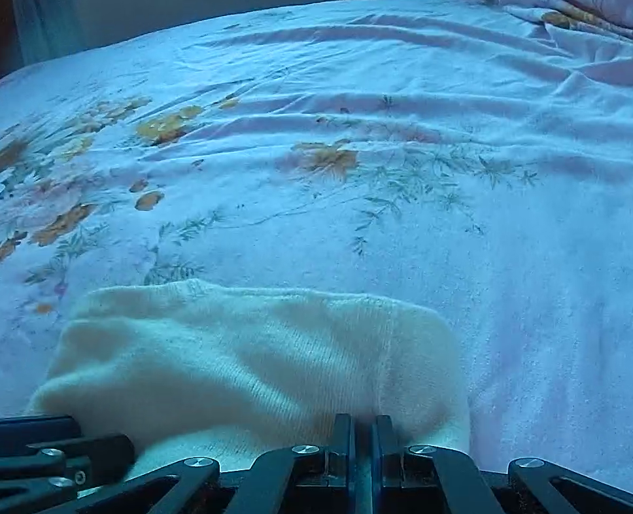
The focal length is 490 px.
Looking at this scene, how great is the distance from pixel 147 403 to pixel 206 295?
0.161ft

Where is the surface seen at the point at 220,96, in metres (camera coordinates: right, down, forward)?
(-0.100, -0.166, 0.479)

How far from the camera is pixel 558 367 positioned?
17.3 centimetres

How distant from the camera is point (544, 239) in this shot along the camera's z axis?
0.764 ft

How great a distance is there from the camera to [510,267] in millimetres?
220

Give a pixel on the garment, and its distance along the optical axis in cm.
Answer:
(248, 355), 16.4 cm

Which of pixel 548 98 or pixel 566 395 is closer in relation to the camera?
pixel 566 395

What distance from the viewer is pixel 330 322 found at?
16.5 centimetres

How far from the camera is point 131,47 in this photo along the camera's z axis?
2.925ft

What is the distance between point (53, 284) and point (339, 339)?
209 mm

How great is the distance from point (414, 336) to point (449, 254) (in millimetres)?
88

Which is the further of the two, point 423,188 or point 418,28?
point 418,28

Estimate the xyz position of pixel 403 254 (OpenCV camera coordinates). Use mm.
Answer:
(42, -2, 239)

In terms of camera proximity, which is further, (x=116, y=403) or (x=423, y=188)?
(x=423, y=188)

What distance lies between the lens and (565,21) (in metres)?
0.495

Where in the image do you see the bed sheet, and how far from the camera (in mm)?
(561, 265), 217 mm

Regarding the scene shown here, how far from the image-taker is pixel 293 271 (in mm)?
243

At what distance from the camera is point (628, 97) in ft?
1.201

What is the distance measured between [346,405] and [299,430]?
0.017 m
